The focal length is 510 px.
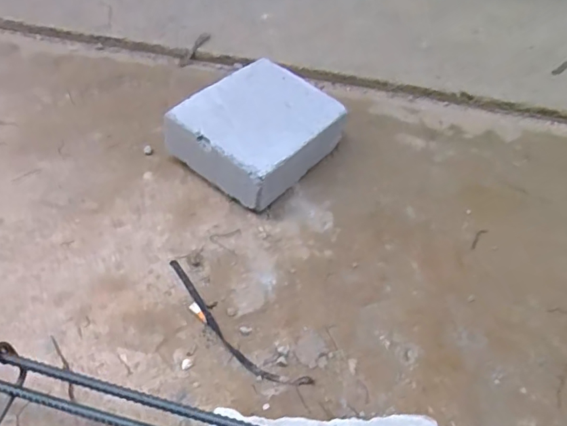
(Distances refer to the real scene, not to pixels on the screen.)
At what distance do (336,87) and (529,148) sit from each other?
328mm

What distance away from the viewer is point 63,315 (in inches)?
23.03

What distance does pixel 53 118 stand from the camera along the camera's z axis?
0.781 m

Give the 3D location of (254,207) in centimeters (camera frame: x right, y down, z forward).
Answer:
(-3.7, -0.7, 66.1)

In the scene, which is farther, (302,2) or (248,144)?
(302,2)

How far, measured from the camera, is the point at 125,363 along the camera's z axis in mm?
552

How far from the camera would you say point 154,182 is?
0.716 metres

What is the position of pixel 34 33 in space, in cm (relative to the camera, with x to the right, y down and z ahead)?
(-45.7, -33.0, 93.6)

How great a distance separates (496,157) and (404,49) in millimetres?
274

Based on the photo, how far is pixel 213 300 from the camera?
60.5 cm

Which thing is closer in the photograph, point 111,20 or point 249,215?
point 249,215

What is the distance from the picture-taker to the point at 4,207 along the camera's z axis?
675mm

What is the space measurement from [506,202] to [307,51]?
43.0 cm

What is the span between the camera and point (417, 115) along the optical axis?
83.2 centimetres

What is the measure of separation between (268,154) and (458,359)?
1.083 ft

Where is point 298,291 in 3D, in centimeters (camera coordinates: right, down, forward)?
(1.8, 9.6, 62.5)

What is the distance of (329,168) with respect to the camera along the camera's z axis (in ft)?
2.446

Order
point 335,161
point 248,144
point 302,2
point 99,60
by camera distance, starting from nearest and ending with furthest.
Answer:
point 248,144
point 335,161
point 99,60
point 302,2

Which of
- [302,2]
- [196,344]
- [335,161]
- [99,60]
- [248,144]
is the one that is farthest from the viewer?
[302,2]

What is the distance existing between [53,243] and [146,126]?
9.47 inches

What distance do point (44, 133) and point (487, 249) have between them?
0.655m

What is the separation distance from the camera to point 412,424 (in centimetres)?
46.0

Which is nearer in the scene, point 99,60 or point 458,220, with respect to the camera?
point 458,220
